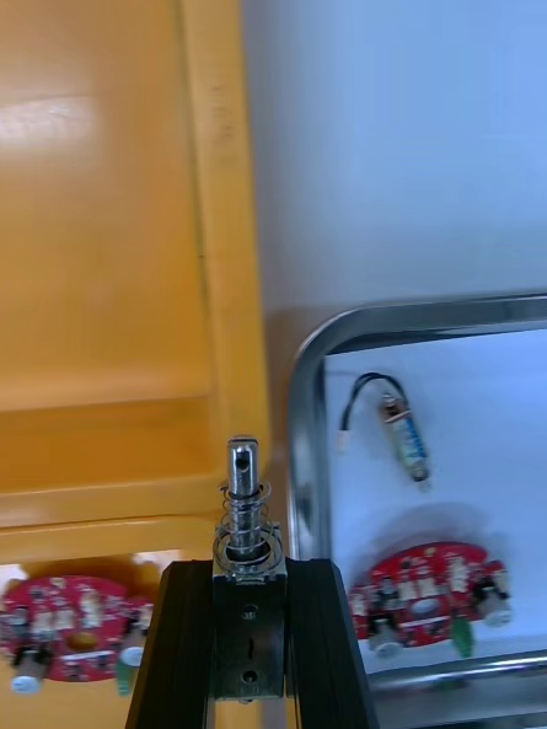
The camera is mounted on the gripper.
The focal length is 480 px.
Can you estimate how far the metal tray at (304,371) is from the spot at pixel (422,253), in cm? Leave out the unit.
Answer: 8.1
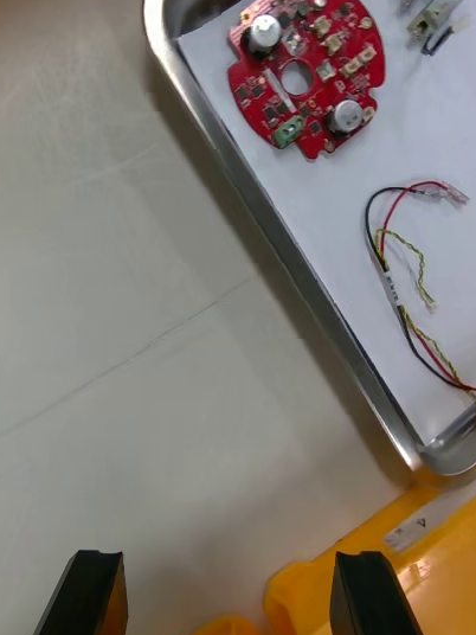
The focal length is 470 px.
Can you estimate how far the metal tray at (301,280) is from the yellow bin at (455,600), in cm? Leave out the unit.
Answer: 20.4
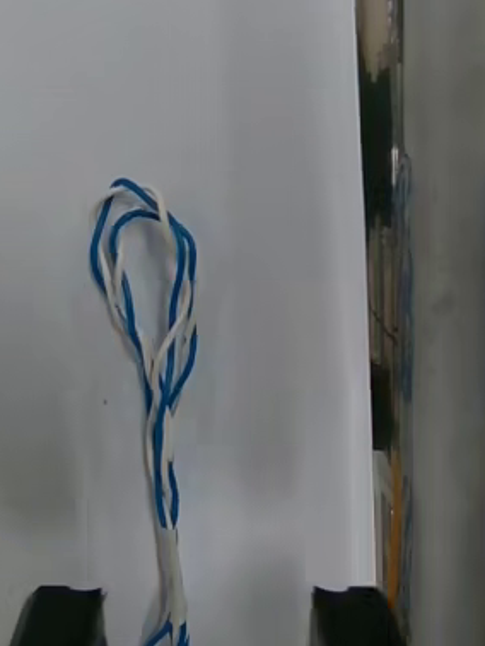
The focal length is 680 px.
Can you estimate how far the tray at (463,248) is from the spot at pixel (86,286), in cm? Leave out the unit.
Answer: 6.0
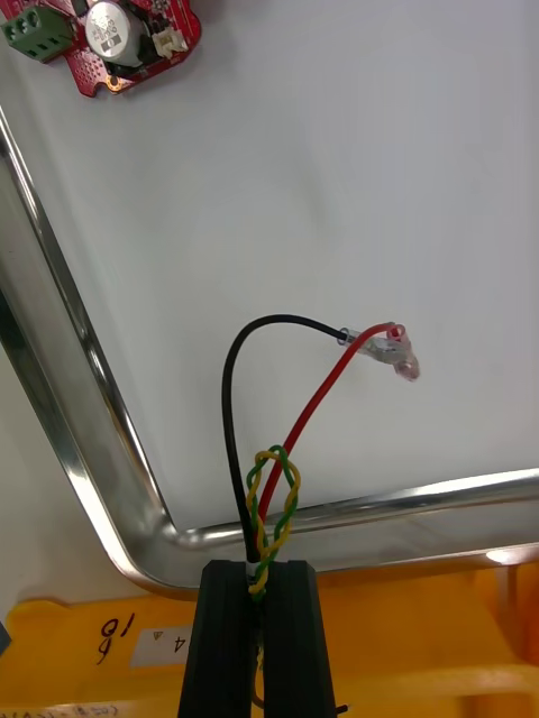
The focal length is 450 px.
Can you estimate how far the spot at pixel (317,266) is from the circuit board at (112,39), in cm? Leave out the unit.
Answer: 10.3
